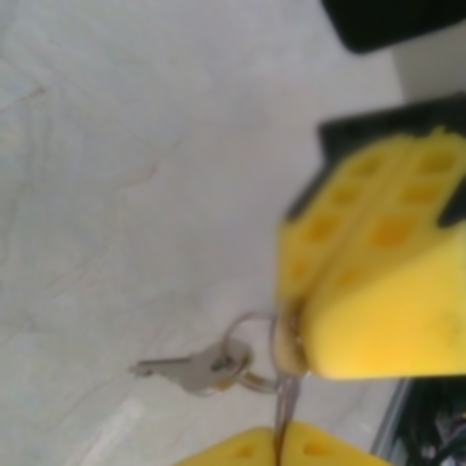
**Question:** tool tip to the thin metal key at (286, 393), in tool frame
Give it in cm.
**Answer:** 0.2 cm right, 1.2 cm up, 0.4 cm forward

